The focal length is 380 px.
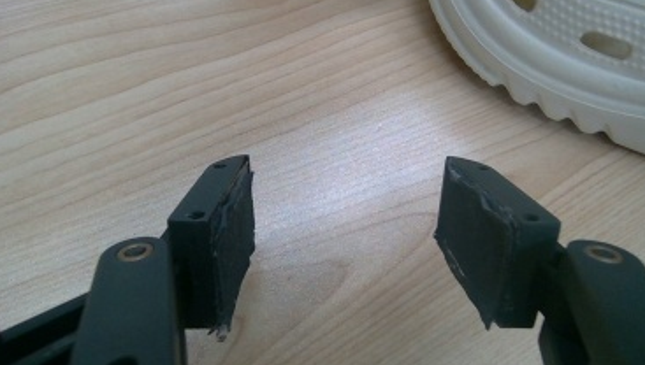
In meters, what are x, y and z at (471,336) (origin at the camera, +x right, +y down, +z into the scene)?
(0.048, 0.050, 0.122)

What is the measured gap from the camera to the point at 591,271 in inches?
2.61

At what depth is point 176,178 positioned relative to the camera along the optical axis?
0.439 feet

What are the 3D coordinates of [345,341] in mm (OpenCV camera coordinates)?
(7, 49, 116)

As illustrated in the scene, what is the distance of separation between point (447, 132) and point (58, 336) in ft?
0.469

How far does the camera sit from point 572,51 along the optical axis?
0.501 feet

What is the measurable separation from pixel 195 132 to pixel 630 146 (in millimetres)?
182

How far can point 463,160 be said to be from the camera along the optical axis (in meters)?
0.104

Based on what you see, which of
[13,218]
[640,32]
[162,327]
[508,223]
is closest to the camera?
[162,327]

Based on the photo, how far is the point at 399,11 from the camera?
7.45 inches

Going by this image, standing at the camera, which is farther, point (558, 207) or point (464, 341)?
point (558, 207)

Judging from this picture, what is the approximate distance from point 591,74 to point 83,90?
0.199m

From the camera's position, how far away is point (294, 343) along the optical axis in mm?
114

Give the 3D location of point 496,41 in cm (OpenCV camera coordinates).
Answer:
(7.4, -6.0, 16.2)

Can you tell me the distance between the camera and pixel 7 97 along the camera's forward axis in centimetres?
14.0

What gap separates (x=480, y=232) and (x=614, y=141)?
0.403 ft

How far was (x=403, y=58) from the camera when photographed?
0.573 ft

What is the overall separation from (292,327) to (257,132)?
7.2 centimetres

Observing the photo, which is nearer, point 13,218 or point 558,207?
point 13,218

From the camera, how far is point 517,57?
16.0 centimetres

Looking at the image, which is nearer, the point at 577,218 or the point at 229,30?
the point at 577,218

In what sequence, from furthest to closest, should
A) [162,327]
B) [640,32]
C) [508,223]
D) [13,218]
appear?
[640,32] > [13,218] > [508,223] > [162,327]

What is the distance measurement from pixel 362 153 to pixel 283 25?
7.3cm
